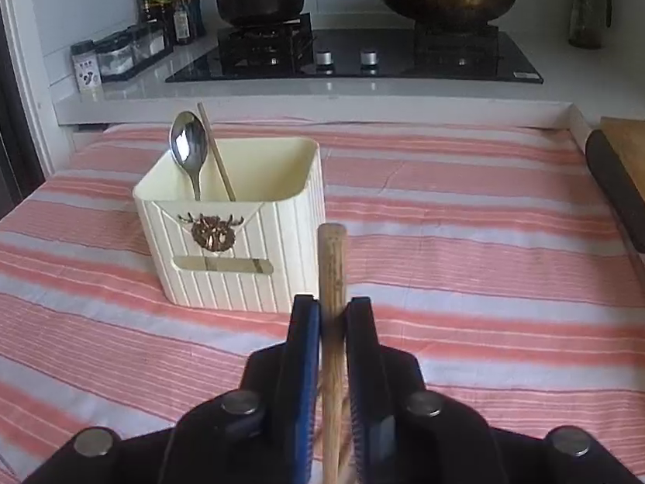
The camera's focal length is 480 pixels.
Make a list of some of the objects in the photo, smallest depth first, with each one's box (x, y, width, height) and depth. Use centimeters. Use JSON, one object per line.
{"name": "white storage box", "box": [133, 137, 192, 176], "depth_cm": 40.5}
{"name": "silver spoon", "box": [170, 111, 39, 91], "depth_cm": 48.6}
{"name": "black gas stove", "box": [167, 14, 376, 70], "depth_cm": 102.4}

